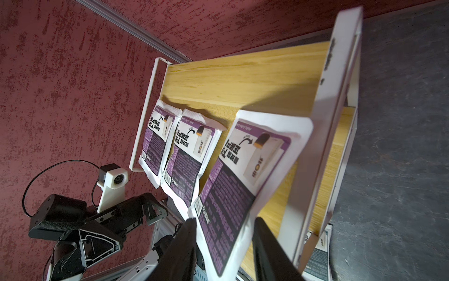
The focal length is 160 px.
[INFO] side shift to align with the bag @ (265,142): Right by 0.029 m.
[INFO] jaw tips to the bag @ (265,142) forward along the gripper's pointing direction: 0.030 m.
